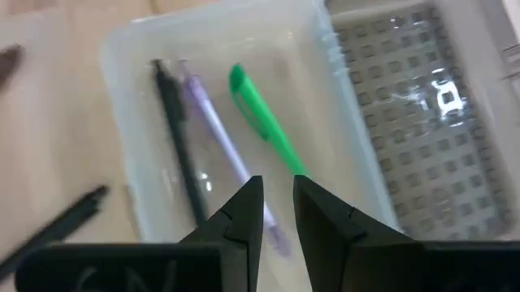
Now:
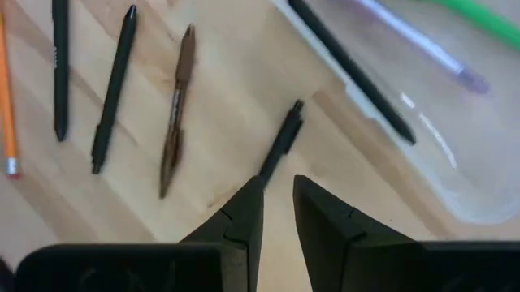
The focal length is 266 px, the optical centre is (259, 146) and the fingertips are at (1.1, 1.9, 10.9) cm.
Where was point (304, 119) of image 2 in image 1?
[102, 208]
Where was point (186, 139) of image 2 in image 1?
out of view
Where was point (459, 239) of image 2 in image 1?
out of view
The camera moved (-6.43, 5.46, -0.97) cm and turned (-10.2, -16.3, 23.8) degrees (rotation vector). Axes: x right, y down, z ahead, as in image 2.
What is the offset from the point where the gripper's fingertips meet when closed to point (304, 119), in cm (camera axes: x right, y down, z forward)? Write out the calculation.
Same point in image 1: (102, 208)
Lens distortion: small
Without the rotation = (102, 208) rotated by (10.2, 16.3, -23.8) degrees = (217, 193)
Disparity in x = 217 − 304 = -87 px
Pixels from centre = 217 − 259 = -42 px
Depth = (focal length × move right − pixels from centre × move ahead) / disparity = (266 × (-6.43) − (-42) × (-0.97)) / (-87) = (-1710.38 − 40.74) / (-87) = -1751.12 / (-87) = 20.1 cm
Right of the camera = (x − centre x) × depth / focal length = (304 − 259) × 20.1 / 266 = 3.4 cm
Down from the camera = (y − centre y) × depth / focal length = (119 − 146) × 20.1 / 266 = -2.0 cm
From the fingertips = (right, down, depth) − fingertips = (3.4, -2.0, 20.1) − (1.1, 1.9, 10.9) = (2.3, -3.9, 9.2) cm
Between the fingers? no
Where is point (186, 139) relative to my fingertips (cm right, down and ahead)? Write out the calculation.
Same point in image 1: out of view, so can't triangulate
Depth ≈ 22.2 cm
Right of the camera = (x − centre x) × depth / focal length = (186 − 259) × 22.2 / 266 = -6.1 cm
Down from the camera = (y − centre y) × depth / focal length = (139 − 146) × 22.2 / 266 = -0.6 cm
From the fingertips = (right, down, depth) − fingertips = (-6.1, -0.6, 22.2) − (1.1, 1.9, 10.9) = (-7.2, -2.5, 11.3) cm
Between the fingers? no
